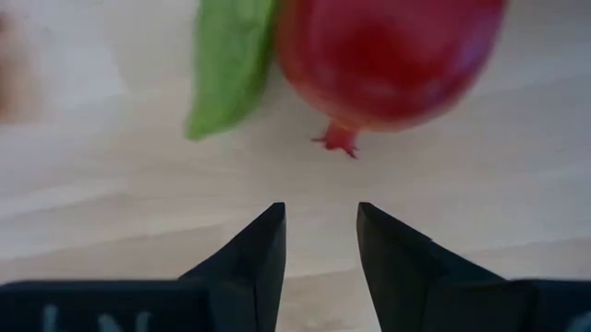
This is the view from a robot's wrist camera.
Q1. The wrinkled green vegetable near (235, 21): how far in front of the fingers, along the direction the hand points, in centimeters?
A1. 4.5 cm.

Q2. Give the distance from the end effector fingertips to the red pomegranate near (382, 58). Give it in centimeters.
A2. 5.7 cm.

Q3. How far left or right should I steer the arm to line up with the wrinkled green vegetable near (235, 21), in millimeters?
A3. Left: 36 mm.

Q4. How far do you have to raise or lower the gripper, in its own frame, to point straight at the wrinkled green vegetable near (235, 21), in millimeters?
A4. Up: 68 mm.

